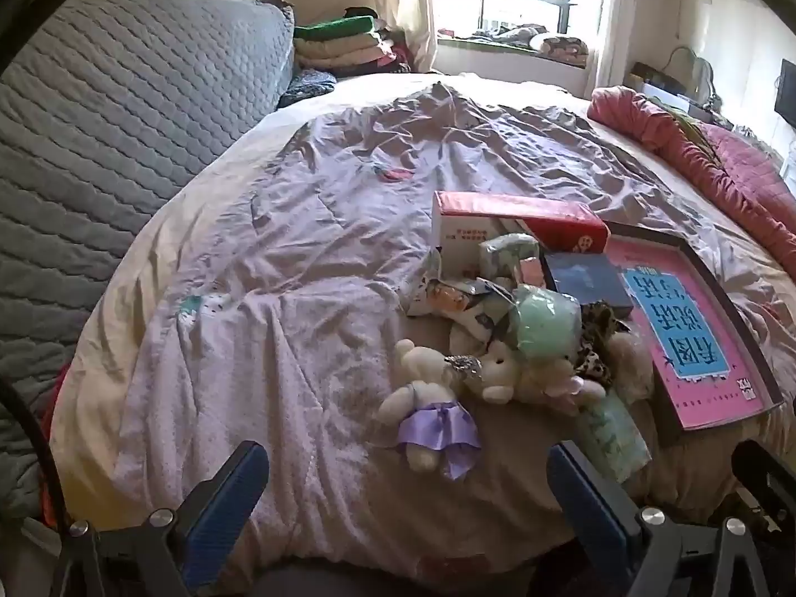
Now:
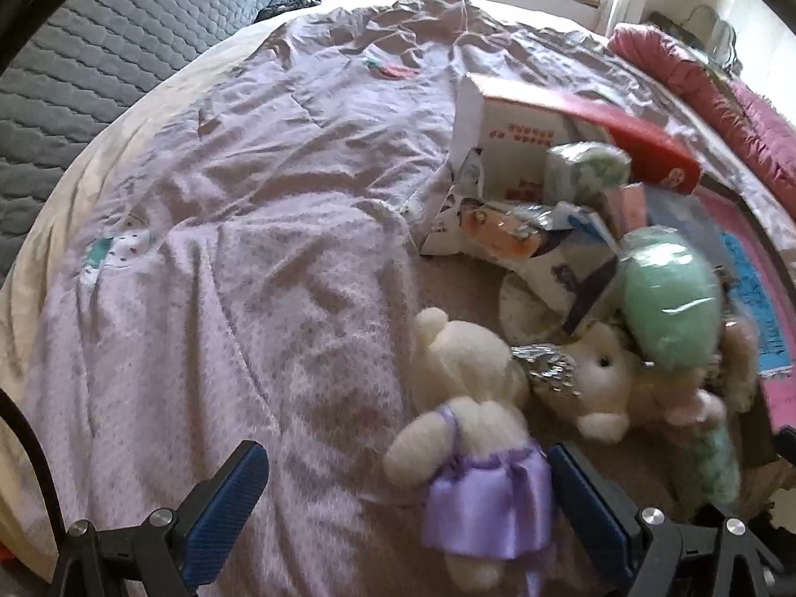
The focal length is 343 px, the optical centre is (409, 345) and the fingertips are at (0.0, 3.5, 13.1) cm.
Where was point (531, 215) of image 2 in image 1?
[466, 286]
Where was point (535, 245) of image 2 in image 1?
[465, 303]
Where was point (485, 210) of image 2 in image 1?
[440, 286]
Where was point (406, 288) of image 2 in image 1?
[395, 333]
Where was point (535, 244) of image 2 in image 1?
[465, 303]
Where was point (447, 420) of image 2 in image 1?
[409, 390]
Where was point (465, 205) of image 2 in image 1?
[430, 284]
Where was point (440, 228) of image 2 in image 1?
[417, 298]
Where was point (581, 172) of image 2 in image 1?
[499, 255]
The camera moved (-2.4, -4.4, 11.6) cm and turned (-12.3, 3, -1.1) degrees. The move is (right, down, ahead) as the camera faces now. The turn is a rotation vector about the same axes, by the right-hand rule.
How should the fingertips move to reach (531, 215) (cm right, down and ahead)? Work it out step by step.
Same point in image 1: (466, 286)
Lens distortion: too large to triangulate
Depth ~ 14.8 cm
Right of the camera ~ 5.8 cm
Down from the camera ~ -6.2 cm
Offset = (right, down, depth) - fingertips = (5.8, -6.2, 14.8) - (0.0, 3.5, 13.1) = (5.8, -9.7, 1.7) cm
Would the fingertips close on that exact spot? no
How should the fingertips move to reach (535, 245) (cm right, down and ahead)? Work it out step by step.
Same point in image 1: (465, 303)
Lens distortion: too large to triangulate
Depth ~ 14.1 cm
Right of the camera ~ 5.6 cm
Down from the camera ~ -4.5 cm
Offset = (right, down, depth) - fingertips = (5.6, -4.5, 14.1) - (0.0, 3.5, 13.1) = (5.6, -8.0, 1.0) cm
Would the fingertips close on that exact spot? no
